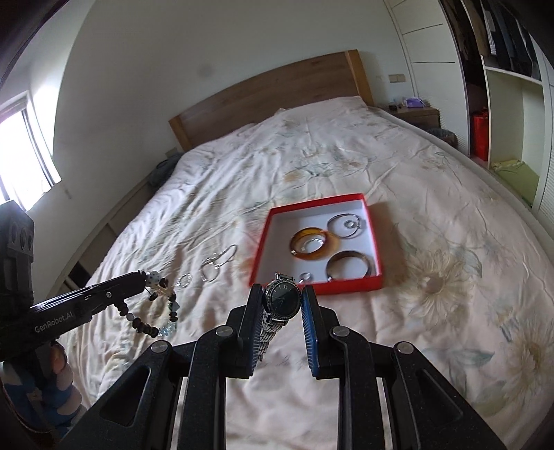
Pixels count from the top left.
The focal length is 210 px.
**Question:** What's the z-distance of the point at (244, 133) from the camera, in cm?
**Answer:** 139.9 centimetres.

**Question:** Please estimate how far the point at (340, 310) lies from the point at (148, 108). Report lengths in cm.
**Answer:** 243.6 centimetres.

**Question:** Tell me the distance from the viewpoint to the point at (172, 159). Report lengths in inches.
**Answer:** 74.2 inches.

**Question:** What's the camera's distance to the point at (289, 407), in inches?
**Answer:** 7.7 inches.

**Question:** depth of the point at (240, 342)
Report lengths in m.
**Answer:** 0.075 metres.

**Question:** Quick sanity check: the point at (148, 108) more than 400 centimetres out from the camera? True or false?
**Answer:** False.

